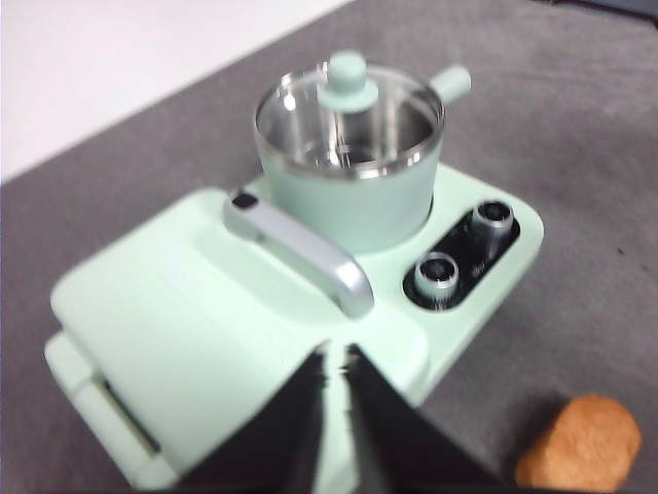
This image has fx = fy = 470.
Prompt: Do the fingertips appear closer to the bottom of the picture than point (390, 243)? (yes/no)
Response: Yes.

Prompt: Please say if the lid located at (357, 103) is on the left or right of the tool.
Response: Confirmed: right.

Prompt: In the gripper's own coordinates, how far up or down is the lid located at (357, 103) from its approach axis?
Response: It's 4.9 cm up.

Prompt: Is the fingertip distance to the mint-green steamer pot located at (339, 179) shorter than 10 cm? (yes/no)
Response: No

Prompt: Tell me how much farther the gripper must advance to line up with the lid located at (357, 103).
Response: It's 26.7 cm.

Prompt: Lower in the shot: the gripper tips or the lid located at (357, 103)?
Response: In the shot, the gripper tips appear lower than the lid located at (357, 103).

